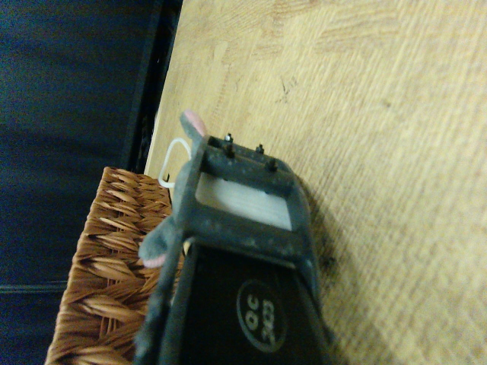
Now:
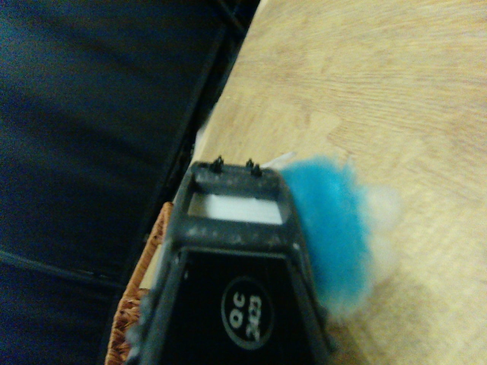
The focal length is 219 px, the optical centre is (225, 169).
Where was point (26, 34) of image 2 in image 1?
out of view
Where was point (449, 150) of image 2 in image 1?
[270, 26]
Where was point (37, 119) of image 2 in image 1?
out of view
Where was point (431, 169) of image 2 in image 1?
[262, 47]
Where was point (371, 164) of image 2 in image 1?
[239, 65]
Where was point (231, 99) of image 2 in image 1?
[175, 70]
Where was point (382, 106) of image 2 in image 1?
[245, 18]
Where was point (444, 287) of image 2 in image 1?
[264, 120]
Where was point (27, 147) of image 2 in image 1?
out of view
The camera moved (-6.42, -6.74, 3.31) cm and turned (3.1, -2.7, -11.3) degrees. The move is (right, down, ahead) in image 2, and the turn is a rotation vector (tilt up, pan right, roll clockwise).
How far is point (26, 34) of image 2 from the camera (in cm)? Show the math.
Match in image 1: out of view, so can't triangulate
Estimated depth: about 51.8 cm
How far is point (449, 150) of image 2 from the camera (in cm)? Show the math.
Match in image 1: (270, 26)
Lens distortion: too large to triangulate
Estimated depth: about 11.2 cm
